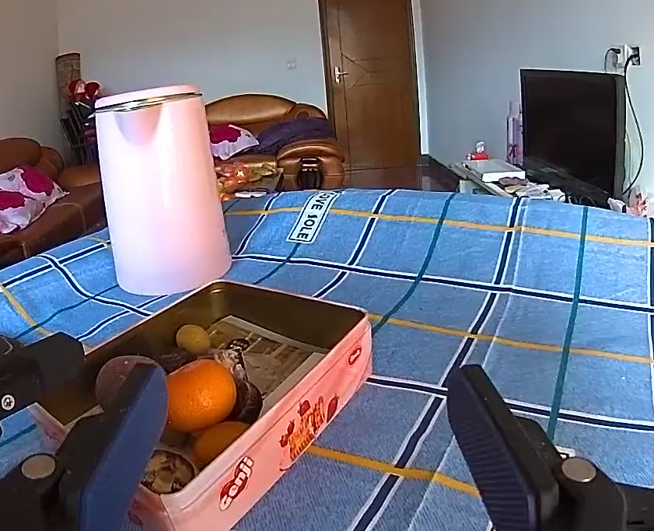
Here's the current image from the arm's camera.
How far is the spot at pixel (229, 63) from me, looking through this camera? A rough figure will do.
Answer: 4.02 meters
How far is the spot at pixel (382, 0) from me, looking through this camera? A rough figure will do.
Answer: 4.01 meters
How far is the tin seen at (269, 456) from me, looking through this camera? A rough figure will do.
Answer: 0.24 meters
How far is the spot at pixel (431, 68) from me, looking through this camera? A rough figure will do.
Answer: 4.06 meters
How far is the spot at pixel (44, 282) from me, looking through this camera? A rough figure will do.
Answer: 0.48 meters
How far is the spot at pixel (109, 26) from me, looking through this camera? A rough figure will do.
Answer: 3.77 meters
